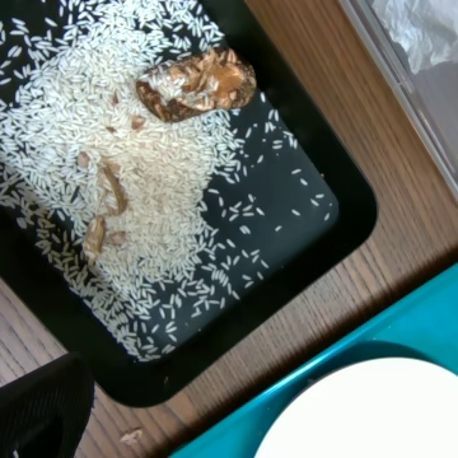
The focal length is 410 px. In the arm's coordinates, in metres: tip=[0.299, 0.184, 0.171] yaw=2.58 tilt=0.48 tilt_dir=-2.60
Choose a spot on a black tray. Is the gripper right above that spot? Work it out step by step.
Black tray: at (141, 383)
Where the gripper would land: (228, 274)
Offset right in the picture ≈ -0.052 m
Offset up in the picture ≈ -0.061 m
Picture right, in the arm's axes = (cos(yaw), sin(yaw)) = (cos(2.58), sin(2.58)) = (-0.846, 0.533)
Picture up, in the arm's axes = (-sin(yaw), cos(yaw)) = (-0.533, -0.846)
Move = offset right * picture right + offset up * picture up = -0.052 * (-0.846, 0.533) + (-0.061) * (-0.533, -0.846) = (0.077, 0.024) m
Target = tip + move = (0.299, 0.184) + (0.077, 0.024) = (0.376, 0.208) m
Length of the move = sqrt(0.077^2 + 0.024^2) = 0.081 m
Lined up (within 0.02 m)? 0.081 >= 0.02, so no
